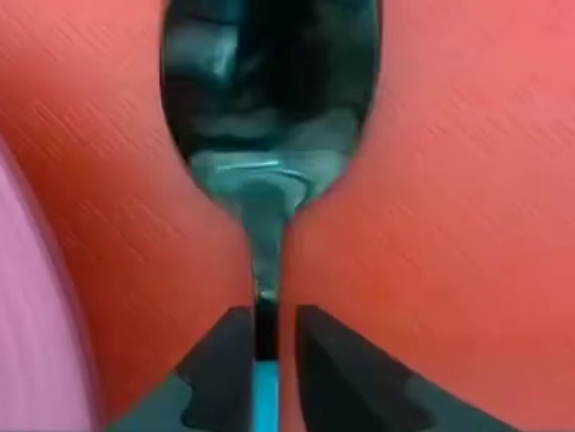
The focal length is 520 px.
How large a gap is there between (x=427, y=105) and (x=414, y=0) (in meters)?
0.021

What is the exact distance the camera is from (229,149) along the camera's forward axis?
4.11 inches

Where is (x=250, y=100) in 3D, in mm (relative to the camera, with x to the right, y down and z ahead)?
(-7, -22, 102)

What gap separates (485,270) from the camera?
0.379 feet

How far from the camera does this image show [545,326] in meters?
0.116

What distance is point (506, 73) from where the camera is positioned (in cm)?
11.2

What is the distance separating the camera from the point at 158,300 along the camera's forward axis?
0.121m

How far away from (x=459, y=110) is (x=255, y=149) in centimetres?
4.3

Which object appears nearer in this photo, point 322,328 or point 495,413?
point 322,328

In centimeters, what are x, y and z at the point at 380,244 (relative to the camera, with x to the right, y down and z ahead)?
(2.0, 0.6, 11.7)

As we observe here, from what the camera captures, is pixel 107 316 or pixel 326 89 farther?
pixel 107 316

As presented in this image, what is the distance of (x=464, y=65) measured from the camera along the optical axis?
0.113 meters

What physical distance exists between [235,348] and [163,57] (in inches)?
2.31

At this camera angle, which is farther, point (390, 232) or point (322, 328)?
point (390, 232)

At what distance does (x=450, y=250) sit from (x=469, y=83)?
3.5cm

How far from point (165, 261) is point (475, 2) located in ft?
0.281

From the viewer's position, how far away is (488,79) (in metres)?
0.113

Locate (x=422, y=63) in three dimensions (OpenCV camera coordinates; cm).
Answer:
(2.7, -3.1, 11.3)

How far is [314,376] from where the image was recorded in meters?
0.088

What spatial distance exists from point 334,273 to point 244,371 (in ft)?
0.153

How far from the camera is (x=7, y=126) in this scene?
0.121 m
